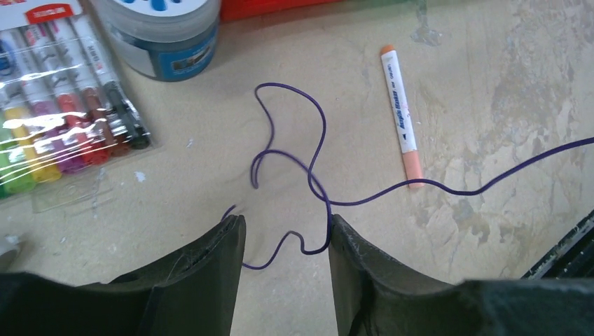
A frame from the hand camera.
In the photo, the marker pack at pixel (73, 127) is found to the left of the gripper.
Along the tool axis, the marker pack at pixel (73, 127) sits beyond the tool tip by 4.9cm.
